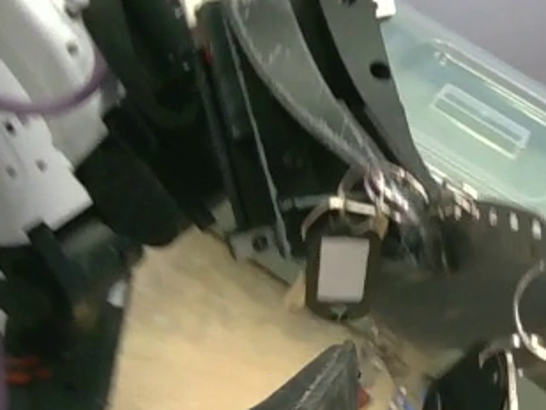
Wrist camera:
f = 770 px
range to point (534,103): 63.2 centimetres.
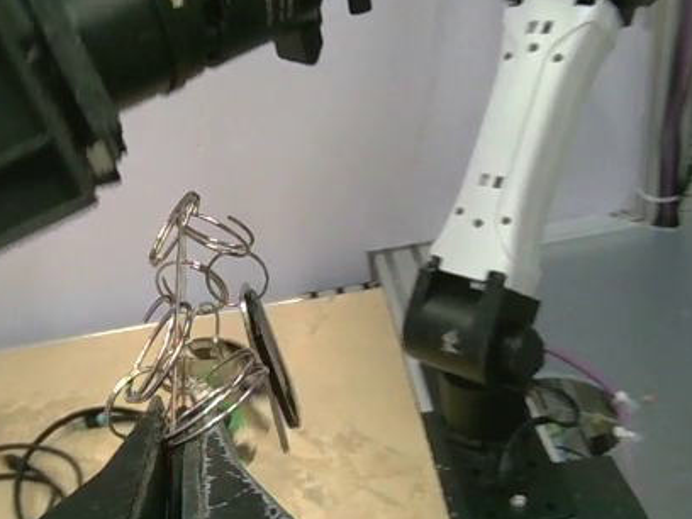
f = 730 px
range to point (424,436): 60.7 centimetres.
